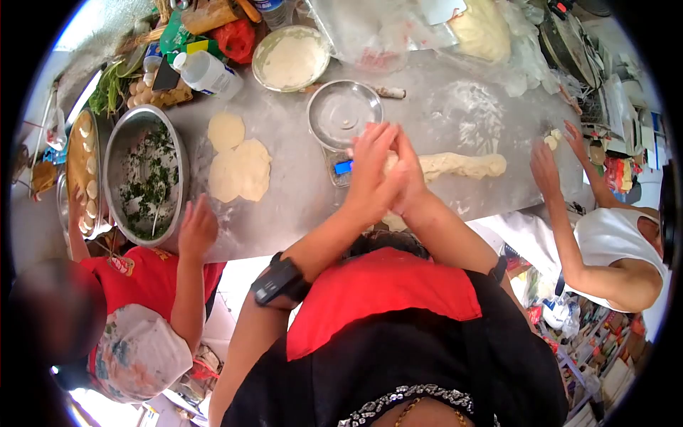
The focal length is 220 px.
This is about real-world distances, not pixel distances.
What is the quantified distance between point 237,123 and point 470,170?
603mm

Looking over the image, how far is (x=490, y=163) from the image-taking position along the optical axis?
484 millimetres

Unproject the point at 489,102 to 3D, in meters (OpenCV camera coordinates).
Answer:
(0.426, -0.330, 0.475)

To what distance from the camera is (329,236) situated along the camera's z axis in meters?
0.279

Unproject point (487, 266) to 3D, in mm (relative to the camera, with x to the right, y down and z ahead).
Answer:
(211, 76, 267)

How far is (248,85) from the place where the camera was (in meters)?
0.437

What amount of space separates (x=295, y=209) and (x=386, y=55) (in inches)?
17.45

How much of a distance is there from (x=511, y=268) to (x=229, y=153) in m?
2.063

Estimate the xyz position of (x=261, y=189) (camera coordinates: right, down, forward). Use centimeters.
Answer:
(-20.3, -6.3, 50.2)

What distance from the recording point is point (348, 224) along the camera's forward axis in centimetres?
27.3

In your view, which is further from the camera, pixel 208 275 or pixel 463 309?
pixel 208 275

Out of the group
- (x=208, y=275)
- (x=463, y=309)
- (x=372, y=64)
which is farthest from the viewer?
(x=208, y=275)

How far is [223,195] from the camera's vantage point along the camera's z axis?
49.8 cm

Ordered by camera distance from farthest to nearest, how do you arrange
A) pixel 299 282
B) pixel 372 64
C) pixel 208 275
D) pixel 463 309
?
pixel 208 275 → pixel 372 64 → pixel 299 282 → pixel 463 309

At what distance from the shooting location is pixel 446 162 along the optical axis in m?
0.476

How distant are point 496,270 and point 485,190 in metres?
0.368

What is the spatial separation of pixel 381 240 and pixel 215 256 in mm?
471

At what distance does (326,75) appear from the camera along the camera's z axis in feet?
1.428

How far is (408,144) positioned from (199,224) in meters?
0.416

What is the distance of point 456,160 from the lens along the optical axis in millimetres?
481

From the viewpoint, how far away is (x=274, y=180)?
1.654ft

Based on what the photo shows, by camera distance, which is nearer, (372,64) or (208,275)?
(372,64)

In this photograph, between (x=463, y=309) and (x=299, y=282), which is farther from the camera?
(x=299, y=282)
